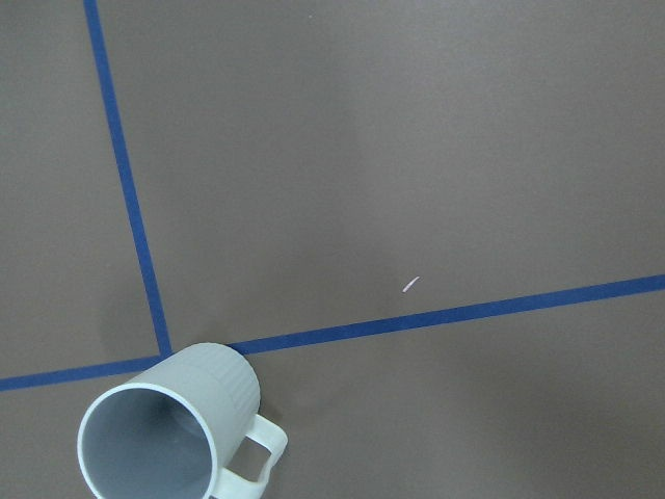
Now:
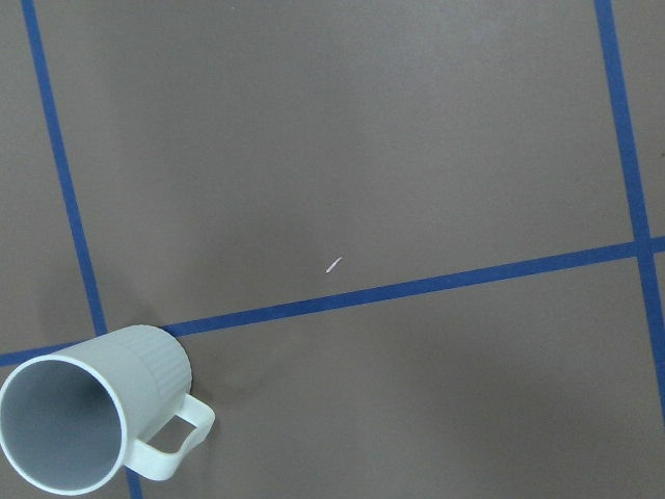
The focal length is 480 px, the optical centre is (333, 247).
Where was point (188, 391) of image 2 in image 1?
[257, 411]
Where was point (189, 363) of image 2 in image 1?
[258, 382]
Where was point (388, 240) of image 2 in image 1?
[467, 260]
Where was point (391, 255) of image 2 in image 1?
[470, 275]
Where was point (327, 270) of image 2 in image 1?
[404, 290]
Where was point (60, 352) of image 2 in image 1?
[143, 379]
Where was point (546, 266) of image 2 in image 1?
[631, 289]
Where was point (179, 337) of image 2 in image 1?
[247, 355]
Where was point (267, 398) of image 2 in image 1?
[338, 419]
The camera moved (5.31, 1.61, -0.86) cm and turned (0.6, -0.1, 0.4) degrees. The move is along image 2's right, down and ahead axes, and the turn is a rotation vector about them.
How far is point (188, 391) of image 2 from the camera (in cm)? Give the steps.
Same point in image 1: (257, 411)
Lens distortion: small
With the camera's turn undone = (257, 411) rotated by (-0.6, 0.1, -0.4) degrees = (259, 417)
Shift in x = 259 - 188 = 71 px
Pixels from centre = 259 - 333 = -74 px
Depth = (focal length * move right - pixels from centre * move ahead) / shift = (480 * 5.31 - (-74) * (-0.86)) / 71 = (2548.8 - 63.64) / 71 = 2485.16 / 71 = 35.0 cm
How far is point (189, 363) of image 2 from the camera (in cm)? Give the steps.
Same point in image 1: (258, 382)
Lens distortion: small
With the camera's turn undone = (258, 382) rotated by (-0.6, 0.1, -0.4) degrees = (260, 388)
Shift in x = 260 - 189 = 71 px
Pixels from centre = 260 - 333 = -73 px
Depth = (focal length * move right - pixels from centre * move ahead) / shift = (480 * 5.31 - (-73) * (-0.86)) / 71 = (2548.8 - 62.78) / 71 = 2486.02 / 71 = 35.0 cm
